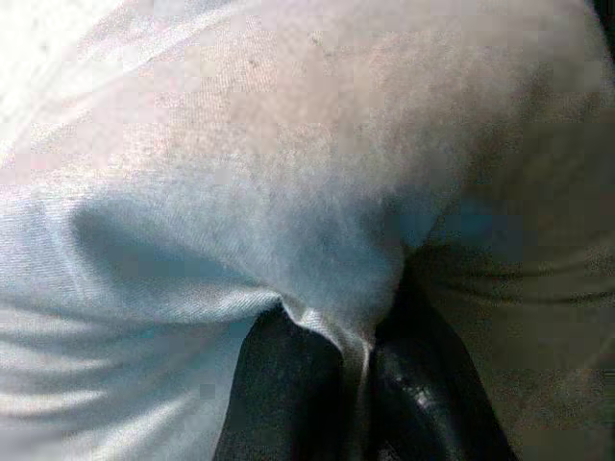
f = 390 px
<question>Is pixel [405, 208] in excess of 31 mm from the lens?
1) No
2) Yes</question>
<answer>2</answer>
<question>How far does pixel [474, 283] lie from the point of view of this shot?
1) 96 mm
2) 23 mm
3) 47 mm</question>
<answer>1</answer>
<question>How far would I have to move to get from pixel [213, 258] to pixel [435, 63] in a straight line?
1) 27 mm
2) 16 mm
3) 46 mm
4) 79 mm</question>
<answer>3</answer>
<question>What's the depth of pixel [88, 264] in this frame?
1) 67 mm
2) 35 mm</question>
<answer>1</answer>
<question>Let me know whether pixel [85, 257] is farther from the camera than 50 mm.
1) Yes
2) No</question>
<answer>1</answer>
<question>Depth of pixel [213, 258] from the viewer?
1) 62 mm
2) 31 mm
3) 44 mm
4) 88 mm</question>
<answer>1</answer>
